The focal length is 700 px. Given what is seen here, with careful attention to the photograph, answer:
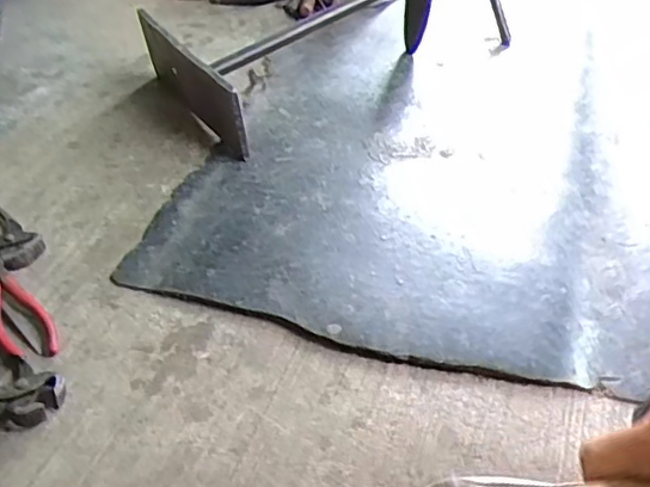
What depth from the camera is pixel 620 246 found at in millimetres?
778

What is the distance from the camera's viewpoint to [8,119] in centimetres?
79.8

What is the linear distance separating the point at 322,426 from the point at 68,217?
1.121ft

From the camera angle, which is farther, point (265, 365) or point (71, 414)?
point (265, 365)

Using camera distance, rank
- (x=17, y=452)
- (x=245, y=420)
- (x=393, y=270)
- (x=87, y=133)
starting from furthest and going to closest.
(x=87, y=133)
(x=393, y=270)
(x=245, y=420)
(x=17, y=452)

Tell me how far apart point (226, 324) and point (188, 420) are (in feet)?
0.351

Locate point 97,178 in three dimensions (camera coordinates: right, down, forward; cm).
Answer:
(-25.0, -7.1, 76.1)

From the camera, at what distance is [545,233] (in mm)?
780

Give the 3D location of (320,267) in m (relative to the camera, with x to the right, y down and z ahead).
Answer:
(-0.004, 0.025, 0.708)

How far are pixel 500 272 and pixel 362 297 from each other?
152 mm

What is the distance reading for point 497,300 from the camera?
0.701 m

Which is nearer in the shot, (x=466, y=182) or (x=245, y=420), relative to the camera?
(x=245, y=420)

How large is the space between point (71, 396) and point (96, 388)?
2.1 cm

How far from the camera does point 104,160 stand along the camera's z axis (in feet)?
2.565

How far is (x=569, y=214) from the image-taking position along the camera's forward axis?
31.70 inches

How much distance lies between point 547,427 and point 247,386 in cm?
26.2

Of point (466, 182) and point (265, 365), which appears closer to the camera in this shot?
point (265, 365)

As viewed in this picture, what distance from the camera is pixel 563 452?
1.940 ft

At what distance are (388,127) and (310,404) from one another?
39.9 cm

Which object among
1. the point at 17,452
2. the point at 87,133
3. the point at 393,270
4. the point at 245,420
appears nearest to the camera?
the point at 17,452

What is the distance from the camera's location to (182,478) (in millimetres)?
541

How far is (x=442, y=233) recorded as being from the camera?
768 mm

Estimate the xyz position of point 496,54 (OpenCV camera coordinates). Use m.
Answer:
(0.245, -0.271, 1.021)
